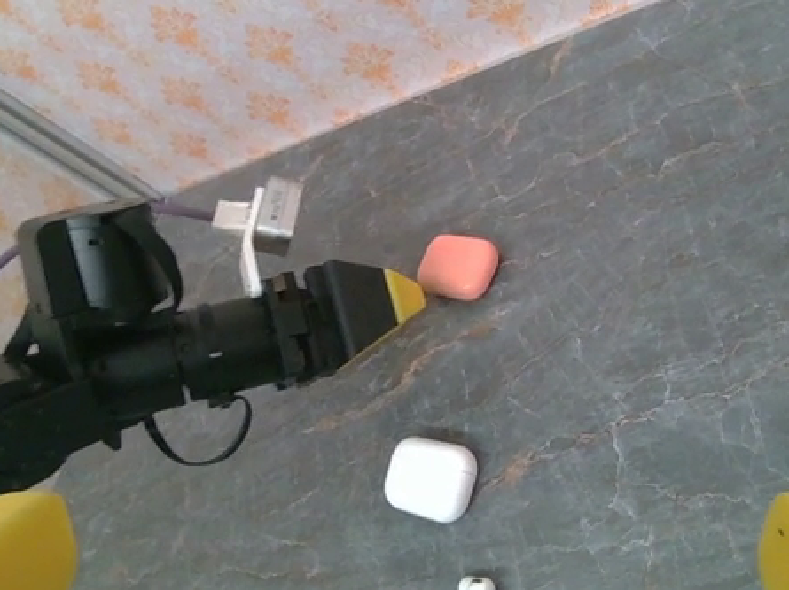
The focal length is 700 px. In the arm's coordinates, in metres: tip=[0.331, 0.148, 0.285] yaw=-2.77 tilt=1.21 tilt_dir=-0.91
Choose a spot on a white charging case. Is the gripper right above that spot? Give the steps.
White charging case: pixel (431, 473)
Where the gripper would land: below the image
Gap right in the image ~ -0.175 m
Gap up in the image ~ 0.123 m
Image right, in the arm's axes = (cos(yaw), sin(yaw)) = (cos(-2.77), sin(-2.77)) = (-0.932, -0.363)
Image up, in the arm's axes = (-sin(yaw), cos(yaw)) = (0.363, -0.932)
Move = gap right * image right + gap up * image up = -0.175 * (-0.932, -0.363) + 0.123 * (0.363, -0.932) = (0.208, -0.051) m
New position = tip + move = (0.331, 0.148) + (0.208, -0.051) = (0.539, 0.097) m
Distance to move = sqrt(0.208**2 + (-0.051)**2) = 0.214 m
Lined up (within 0.02 m)? 0.214 >= 0.02, so no
